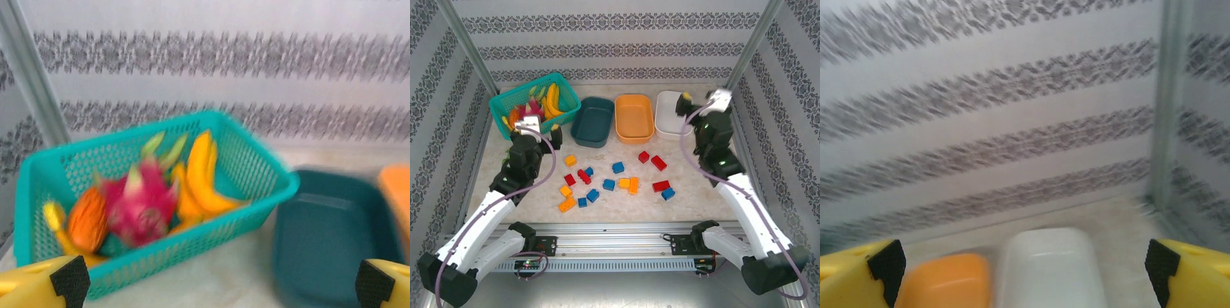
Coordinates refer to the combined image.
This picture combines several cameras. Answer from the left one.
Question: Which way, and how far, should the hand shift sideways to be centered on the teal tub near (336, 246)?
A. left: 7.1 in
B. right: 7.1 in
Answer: B.

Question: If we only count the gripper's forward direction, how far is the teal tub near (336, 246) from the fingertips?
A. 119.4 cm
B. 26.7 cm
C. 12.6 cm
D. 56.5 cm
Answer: B.

